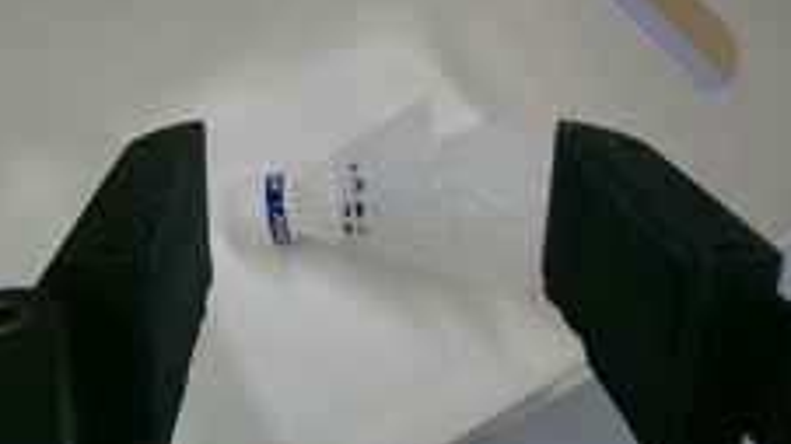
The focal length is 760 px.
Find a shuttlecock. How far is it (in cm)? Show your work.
Position in the image: (386, 204)
Edges: (382, 258), (408, 107)
Apparent span = sqrt((408 - 382)^2 + (258 - 107)^2) = 153 px
Actual span: about 5.4 cm
Distance from the camera = focal length * actual span / apparent span = 760 * 5.4 / 153 = 26.8 cm
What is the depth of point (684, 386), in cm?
7.2
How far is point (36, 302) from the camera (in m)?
0.069
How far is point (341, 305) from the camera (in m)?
0.274
